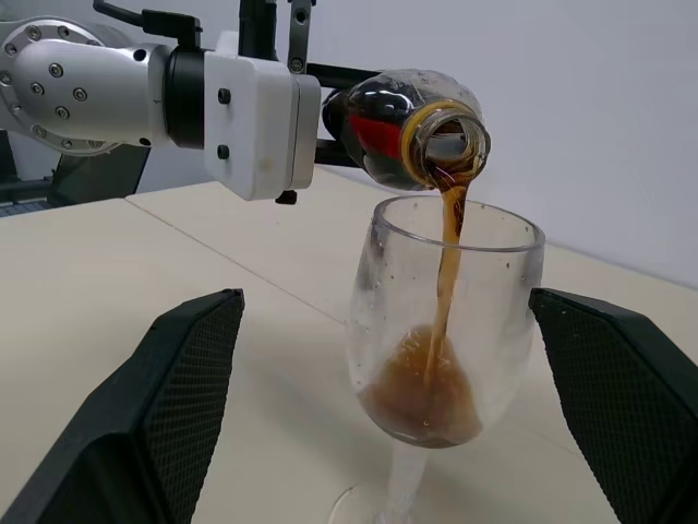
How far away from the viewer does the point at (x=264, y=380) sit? Depth: 32.9 cm.
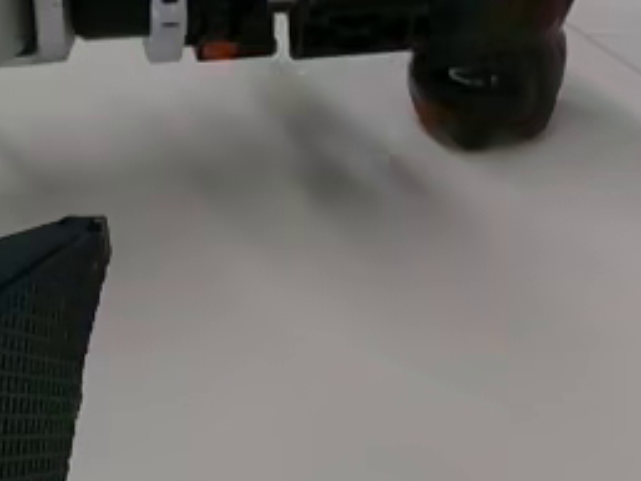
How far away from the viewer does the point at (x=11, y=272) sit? Depth: 8.0 cm.
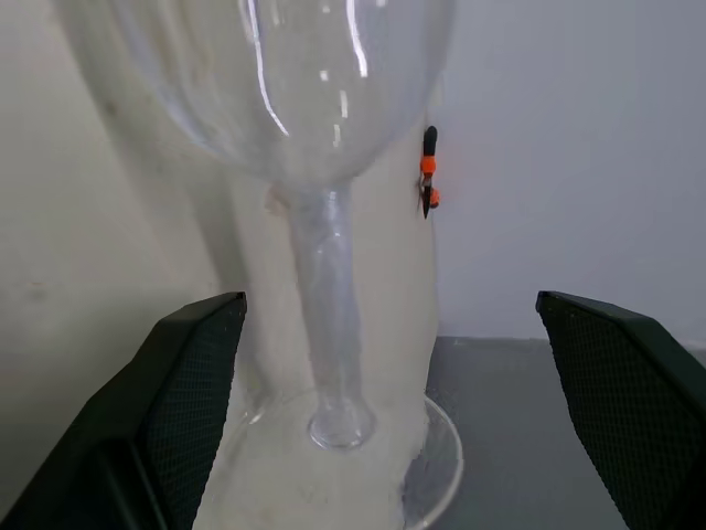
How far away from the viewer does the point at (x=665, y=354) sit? Depth: 6.7 cm.
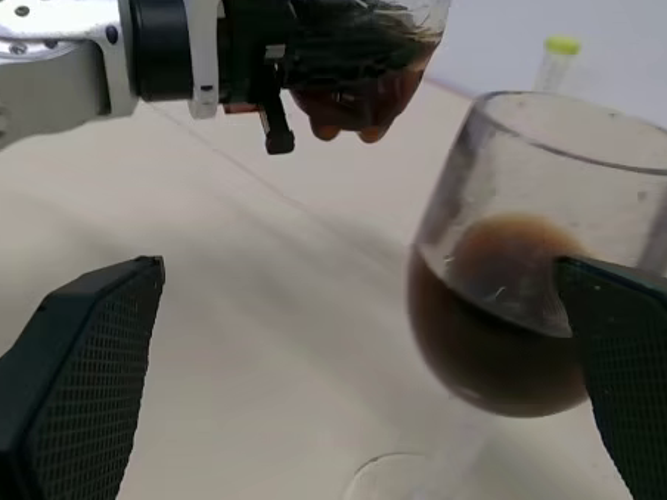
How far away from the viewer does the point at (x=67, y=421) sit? Depth: 6.4 cm.
